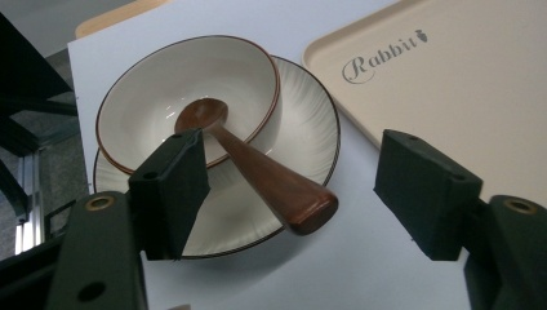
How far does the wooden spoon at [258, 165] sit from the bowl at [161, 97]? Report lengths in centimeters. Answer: I'd say 14.3 centimeters.
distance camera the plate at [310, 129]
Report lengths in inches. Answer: About 8.6 inches.
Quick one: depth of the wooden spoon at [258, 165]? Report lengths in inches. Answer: About 4.3 inches.
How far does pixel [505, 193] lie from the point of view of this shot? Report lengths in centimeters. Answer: Pixel [505, 193] sits about 18.2 centimeters away.
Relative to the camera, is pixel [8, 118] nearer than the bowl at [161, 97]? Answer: No
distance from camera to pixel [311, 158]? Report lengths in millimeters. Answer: Looks like 204 millimeters.
